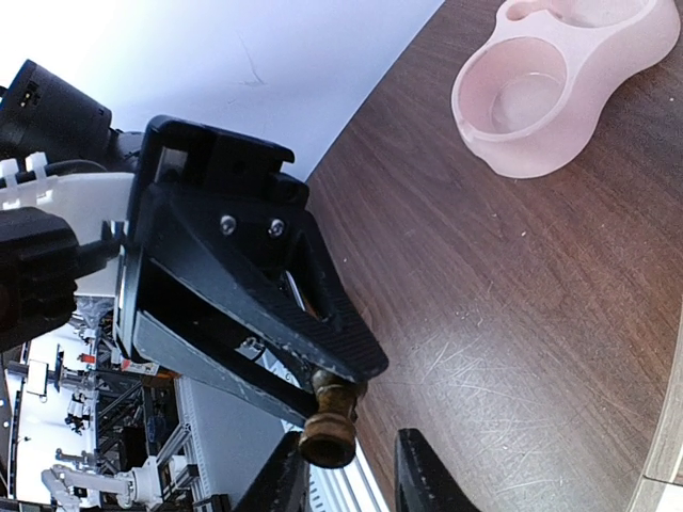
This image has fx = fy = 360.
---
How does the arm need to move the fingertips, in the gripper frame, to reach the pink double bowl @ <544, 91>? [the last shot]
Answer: right: 20.6 centimeters, up: 11.6 centimeters and forward: 29.7 centimeters
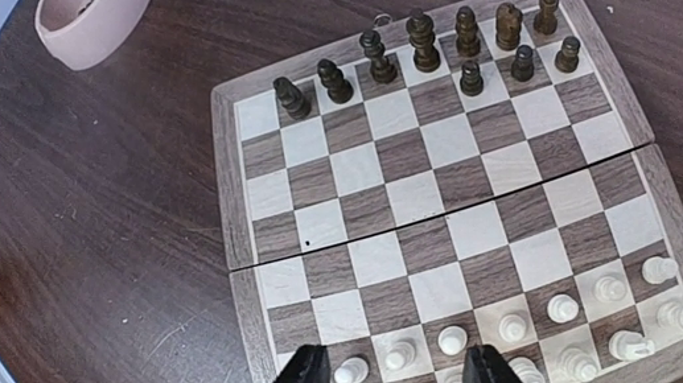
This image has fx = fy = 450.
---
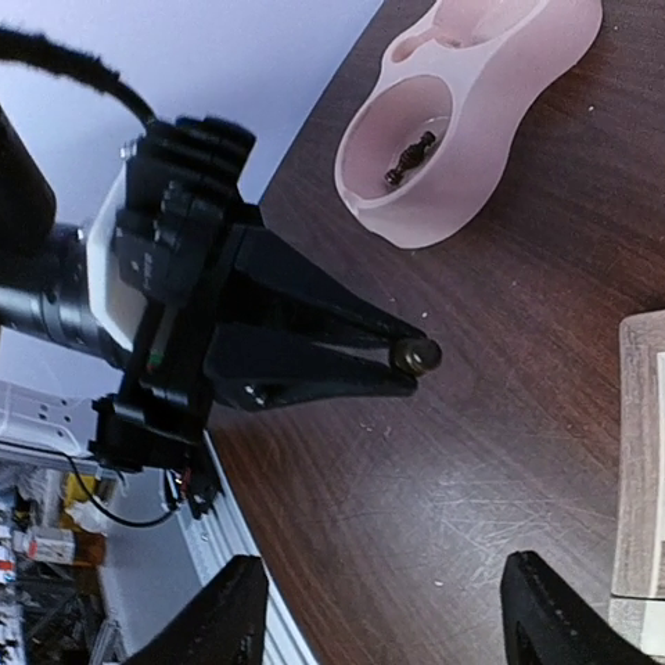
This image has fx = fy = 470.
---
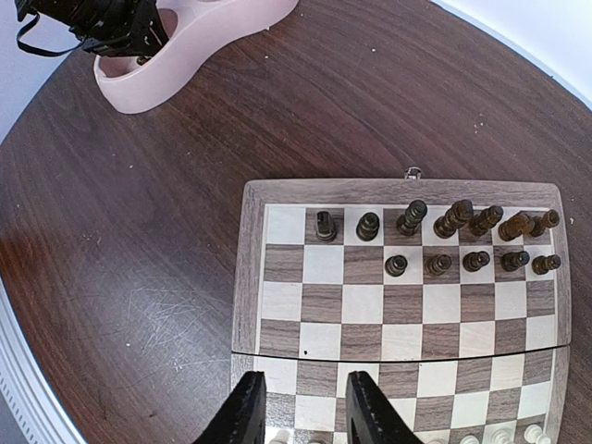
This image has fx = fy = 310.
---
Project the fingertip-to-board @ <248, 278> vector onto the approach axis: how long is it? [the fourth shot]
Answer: about 14.1 centimeters
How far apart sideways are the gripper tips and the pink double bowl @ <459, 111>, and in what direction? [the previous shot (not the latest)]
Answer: right: 5.7 centimeters
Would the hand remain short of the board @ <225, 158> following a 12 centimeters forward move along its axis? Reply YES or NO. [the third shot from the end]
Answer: YES
